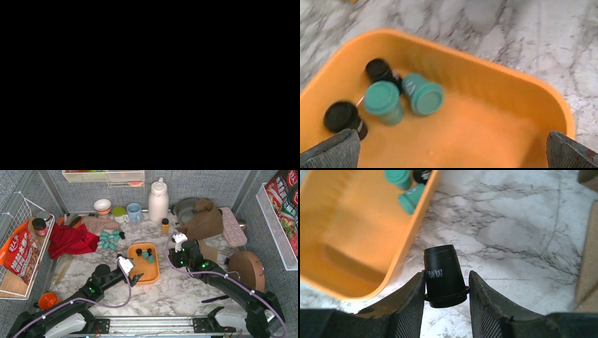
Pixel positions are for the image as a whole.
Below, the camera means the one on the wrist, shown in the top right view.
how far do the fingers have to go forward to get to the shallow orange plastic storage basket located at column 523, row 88 11 cm or so.
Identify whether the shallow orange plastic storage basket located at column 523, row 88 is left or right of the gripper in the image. Easy: right.
